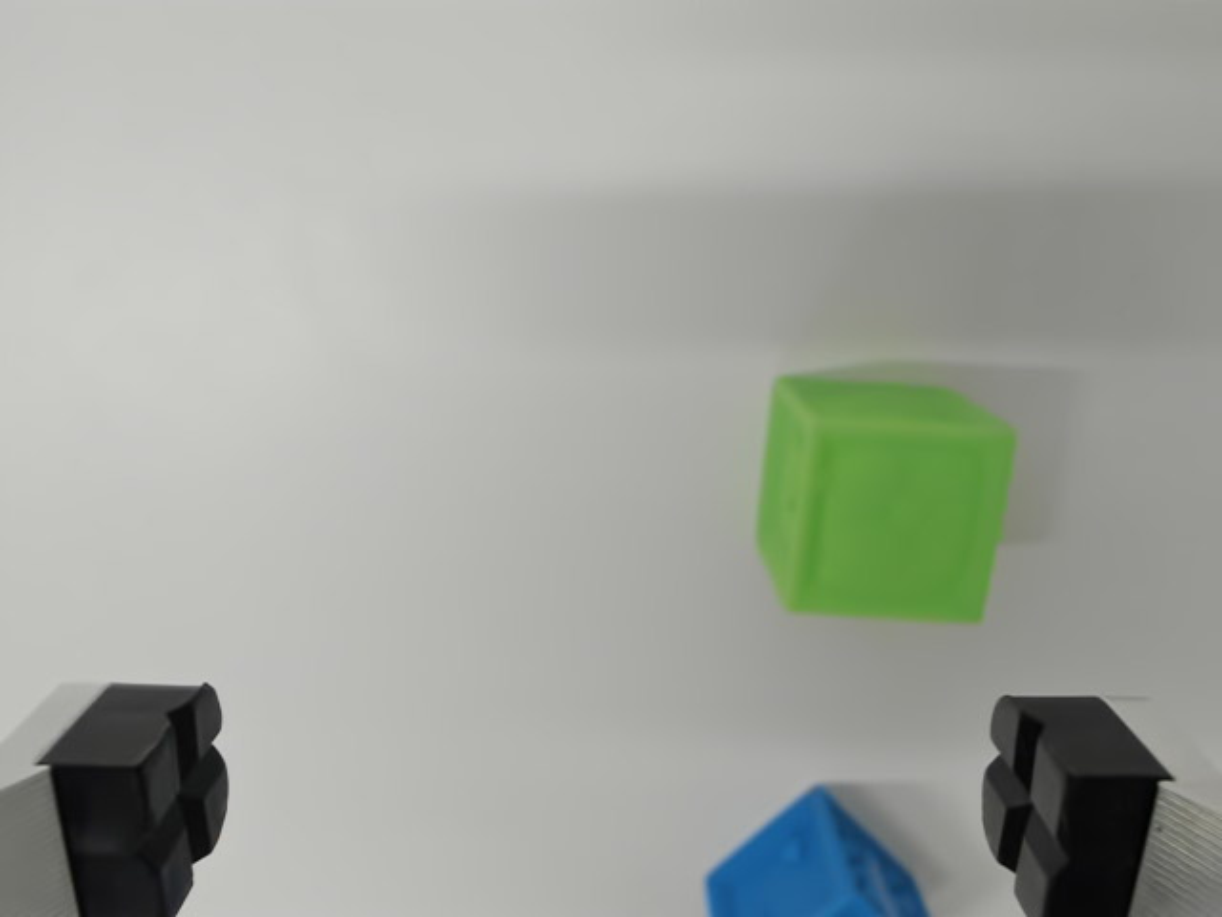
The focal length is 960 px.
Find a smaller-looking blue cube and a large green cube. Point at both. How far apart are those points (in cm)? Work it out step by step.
Smaller-looking blue cube: at (812, 864), depth ≈ 30.9 cm
Large green cube: at (884, 476), depth ≈ 25.9 cm
Gap in the image plane ≈ 12.4 cm
Depth gap = 30.9 - 25.9 = 5.0 cm
Total distance = √(gap in the image plane² + depth gap²) = √(12.4² + 5.0²) = 13.4 cm
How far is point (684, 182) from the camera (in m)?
0.286
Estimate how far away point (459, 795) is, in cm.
33.5
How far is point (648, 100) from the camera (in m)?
0.281
